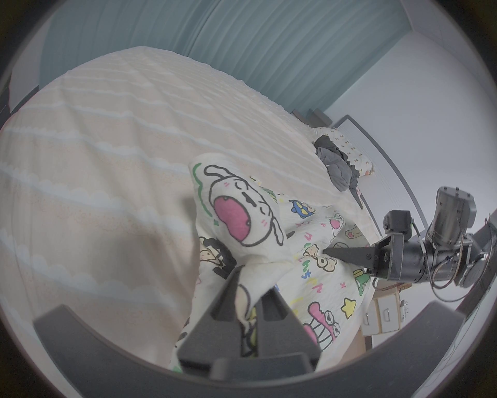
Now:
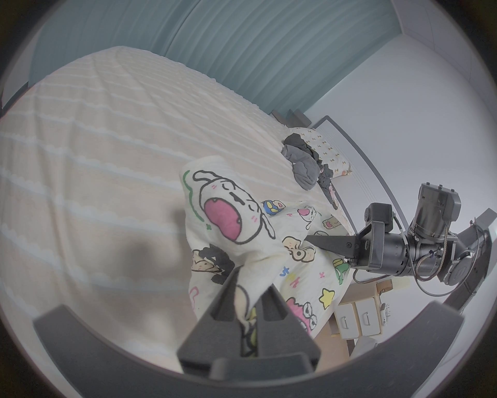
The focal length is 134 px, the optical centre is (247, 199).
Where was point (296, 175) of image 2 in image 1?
[332, 177]
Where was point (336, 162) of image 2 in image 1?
[360, 162]
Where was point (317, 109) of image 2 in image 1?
[337, 108]
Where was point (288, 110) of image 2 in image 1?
[308, 110]
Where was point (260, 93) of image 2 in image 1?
[281, 93]
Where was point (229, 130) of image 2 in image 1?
[277, 135]
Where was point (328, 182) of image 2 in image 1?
[356, 183]
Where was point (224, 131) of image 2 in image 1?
[274, 136]
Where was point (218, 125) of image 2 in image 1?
[267, 130]
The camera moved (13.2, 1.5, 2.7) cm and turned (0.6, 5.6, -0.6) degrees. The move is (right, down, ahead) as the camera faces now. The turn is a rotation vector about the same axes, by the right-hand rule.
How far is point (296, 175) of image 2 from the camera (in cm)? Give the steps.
Match in image 1: (332, 177)
Lens distortion: too large to triangulate
Depth by eye ≈ 60.8 cm
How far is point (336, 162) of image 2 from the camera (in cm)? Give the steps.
Match in image 1: (360, 162)
Lens distortion: too large to triangulate
Depth by eye ≈ 104.5 cm
